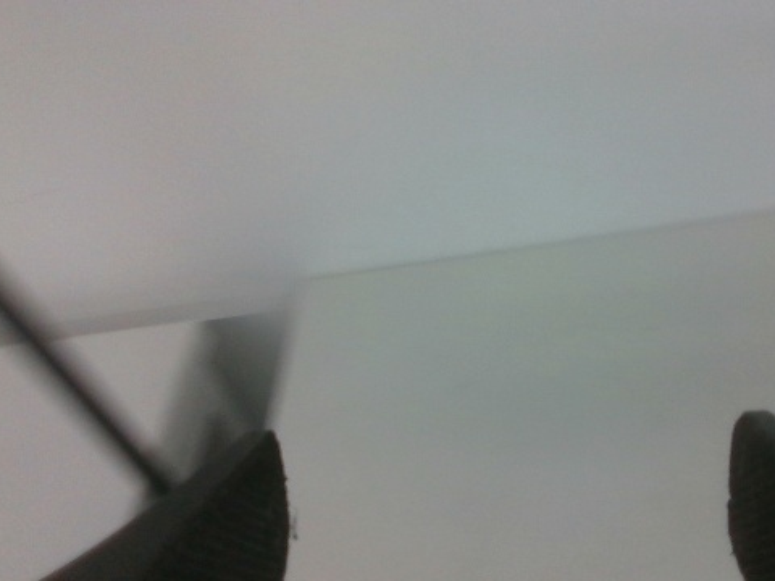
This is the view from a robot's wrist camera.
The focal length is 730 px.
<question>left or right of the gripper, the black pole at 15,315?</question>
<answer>Pretty sure it's left.</answer>
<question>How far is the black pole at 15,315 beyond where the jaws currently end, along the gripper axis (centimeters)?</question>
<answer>Around 30.4 centimeters forward.</answer>
